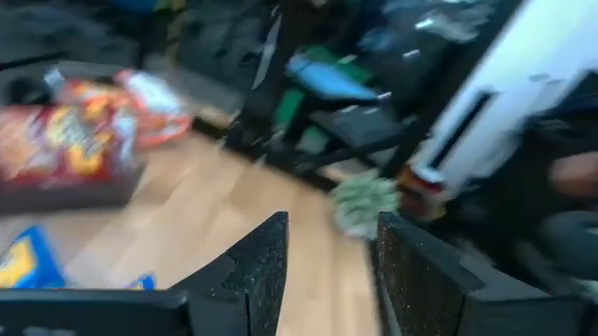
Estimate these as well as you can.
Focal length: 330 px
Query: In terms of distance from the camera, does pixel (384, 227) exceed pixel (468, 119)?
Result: no
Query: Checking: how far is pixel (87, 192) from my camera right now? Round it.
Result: about 45 centimeters
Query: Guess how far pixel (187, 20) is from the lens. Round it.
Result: about 321 centimeters
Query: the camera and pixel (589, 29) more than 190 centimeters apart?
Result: yes
